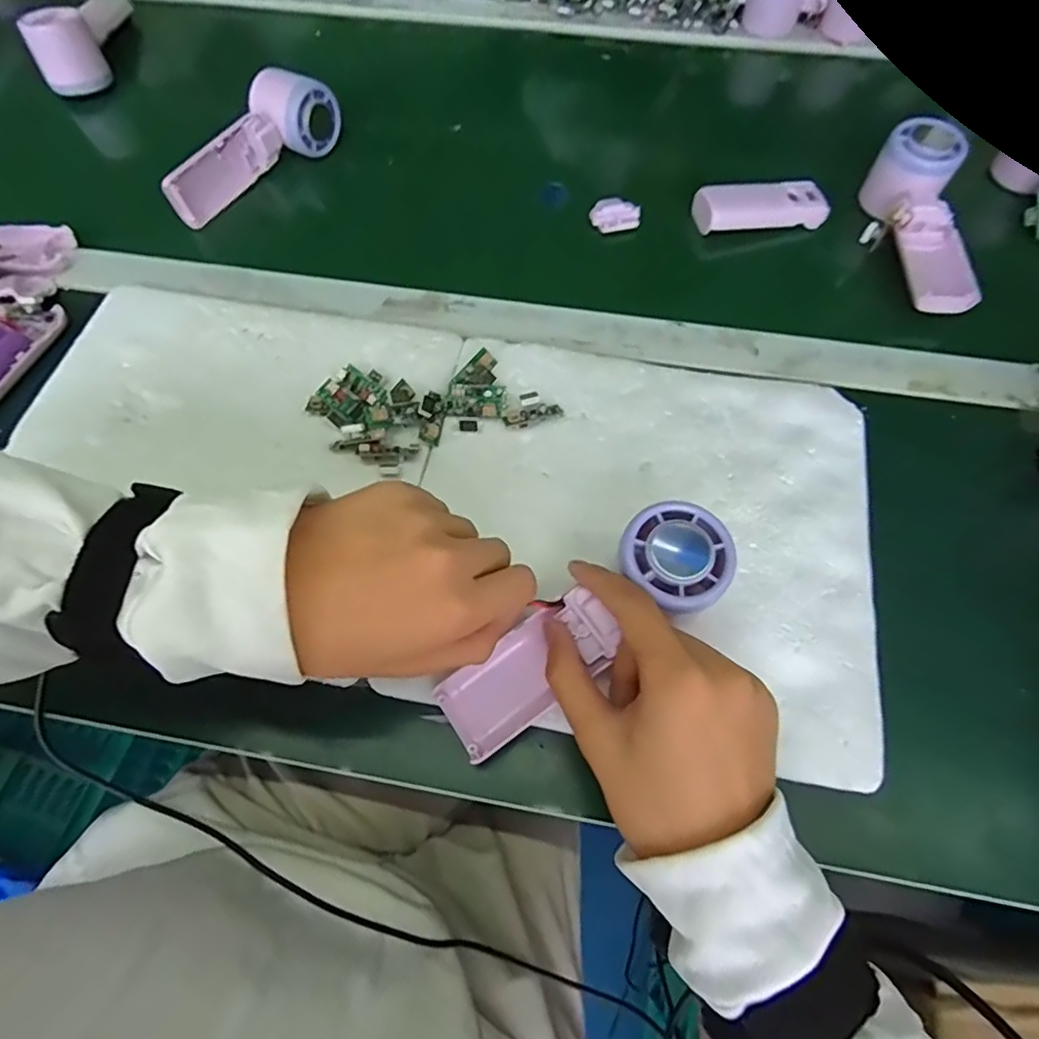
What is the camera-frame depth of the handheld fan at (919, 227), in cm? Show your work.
Edges: (909, 118), (926, 314)
Actual size across the line of sight ≈ 14.9 cm
Apparent size = sqrt((926 - 909)^2 + (314 - 118)^2) = 197 px
Focal length ≈ 590 px
Distance = focal length * actual size / apparent size = 590 * 14.9 / 197 = 44.6 cm
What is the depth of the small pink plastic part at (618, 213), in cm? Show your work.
Edges: (588, 216), (640, 216)
Actual size across the line of sight ≈ 4.4 cm
Apparent size = 640 - 588 = 52 px
Distance = focal length * actual size / apparent size = 590 * 4.4 / 52 = 49.9 cm
